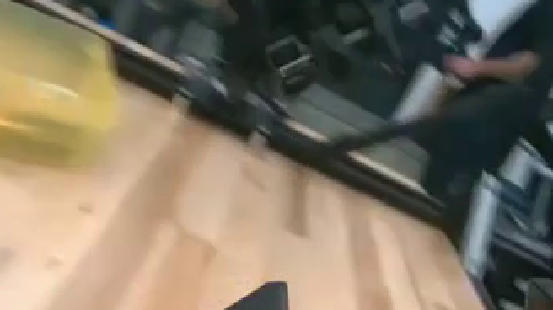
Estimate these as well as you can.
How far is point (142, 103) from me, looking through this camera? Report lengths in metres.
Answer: 0.680 metres
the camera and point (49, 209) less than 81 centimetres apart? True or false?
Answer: true
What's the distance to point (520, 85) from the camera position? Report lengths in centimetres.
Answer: 70.5 centimetres
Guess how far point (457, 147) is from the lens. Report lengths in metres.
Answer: 0.784 metres
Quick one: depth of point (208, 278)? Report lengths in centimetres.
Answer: 41.9 centimetres
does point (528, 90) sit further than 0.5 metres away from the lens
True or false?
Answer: true
